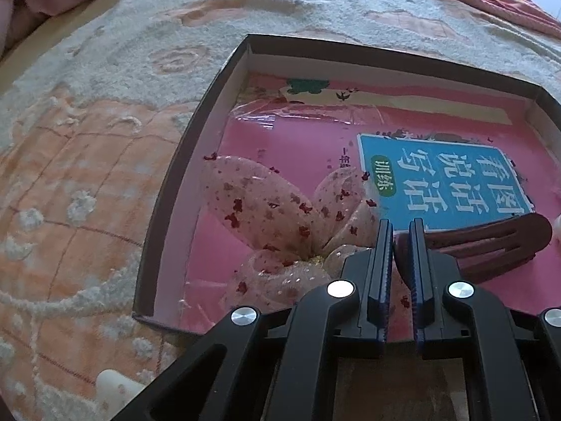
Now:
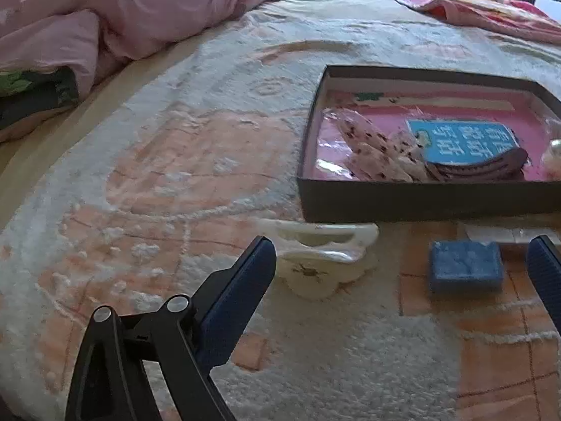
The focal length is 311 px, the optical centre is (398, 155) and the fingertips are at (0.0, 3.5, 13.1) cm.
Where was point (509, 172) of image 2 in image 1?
[522, 258]
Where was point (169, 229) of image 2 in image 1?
[17, 323]
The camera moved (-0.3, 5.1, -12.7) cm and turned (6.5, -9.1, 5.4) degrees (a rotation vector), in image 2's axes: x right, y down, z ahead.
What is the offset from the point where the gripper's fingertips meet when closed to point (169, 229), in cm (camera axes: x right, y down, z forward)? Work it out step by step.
In image 1: (17, 323)
Lens distortion: too large to triangulate
Depth by eye ≈ 18.1 cm
Right of the camera ≈ -17.1 cm
Down from the camera ≈ 5.5 cm
Offset = (right, down, depth) − fingertips = (-17.1, 5.5, 18.1) − (0.0, 3.5, 13.1) = (-17.1, 2.0, 5.0) cm
Between the fingers? no
